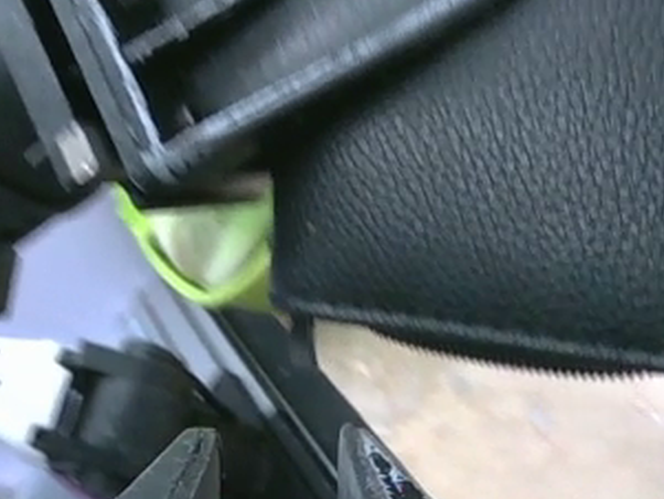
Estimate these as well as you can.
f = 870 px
The front-to-back separation from the spot at pixel (x=627, y=330) back to the spot at pixel (x=58, y=345) is 33.1 centimeters.
The camera sees the spot at pixel (x=550, y=308) at a depth of 15.1 centimeters.
The estimated distance from the spot at pixel (x=550, y=308) to the spot at pixel (x=272, y=438) is 43.0 centimeters.
The real-world distance between the spot at pixel (x=226, y=23) and the spot at pixel (x=389, y=325) is approximately 6.5 centimeters.
In terms of distance to the camera, between the spot at pixel (x=389, y=325) and the spot at pixel (x=177, y=332) the larger belongs to the spot at pixel (x=177, y=332).
